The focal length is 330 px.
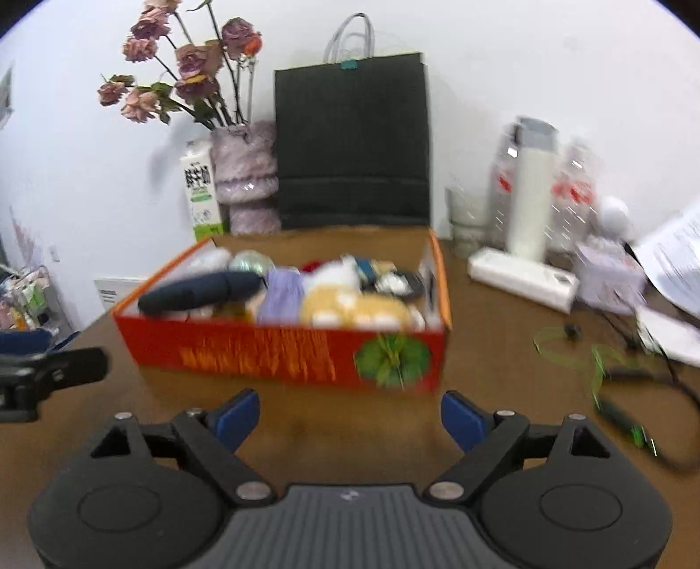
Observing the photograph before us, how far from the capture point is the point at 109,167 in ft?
2.529

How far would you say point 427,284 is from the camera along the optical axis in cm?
37.3

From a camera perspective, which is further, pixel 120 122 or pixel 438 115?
pixel 120 122

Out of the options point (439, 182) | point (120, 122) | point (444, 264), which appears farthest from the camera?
point (120, 122)

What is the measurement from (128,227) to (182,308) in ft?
2.752

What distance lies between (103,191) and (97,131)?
0.676ft

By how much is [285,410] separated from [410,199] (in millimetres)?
362

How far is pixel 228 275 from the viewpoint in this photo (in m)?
0.309

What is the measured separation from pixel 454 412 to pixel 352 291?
0.198 metres

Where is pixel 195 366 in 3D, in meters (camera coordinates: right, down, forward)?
(-0.149, 0.077, 0.286)

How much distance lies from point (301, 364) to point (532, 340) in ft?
0.787

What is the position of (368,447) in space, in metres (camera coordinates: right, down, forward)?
(0.013, 0.116, 0.215)

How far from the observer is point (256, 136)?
52.0 centimetres

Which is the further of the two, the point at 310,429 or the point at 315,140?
the point at 315,140

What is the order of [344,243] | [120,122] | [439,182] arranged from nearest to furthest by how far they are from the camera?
[344,243] < [439,182] < [120,122]

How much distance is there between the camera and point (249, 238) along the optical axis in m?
0.464

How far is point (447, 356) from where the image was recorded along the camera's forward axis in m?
0.300

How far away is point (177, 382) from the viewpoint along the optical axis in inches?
11.18

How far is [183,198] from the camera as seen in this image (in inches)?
29.38

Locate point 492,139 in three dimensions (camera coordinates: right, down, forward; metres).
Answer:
(0.246, -0.260, 0.501)

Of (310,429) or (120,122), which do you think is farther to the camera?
(120,122)

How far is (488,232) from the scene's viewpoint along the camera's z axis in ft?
1.564

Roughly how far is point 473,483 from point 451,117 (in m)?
0.583
